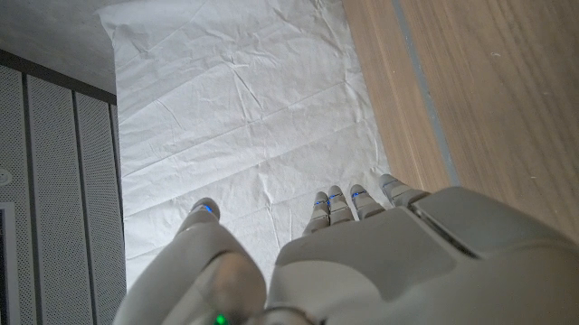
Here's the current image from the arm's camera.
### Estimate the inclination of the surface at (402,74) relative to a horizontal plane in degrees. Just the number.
0

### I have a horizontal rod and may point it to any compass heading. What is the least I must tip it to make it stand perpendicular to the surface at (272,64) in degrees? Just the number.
1

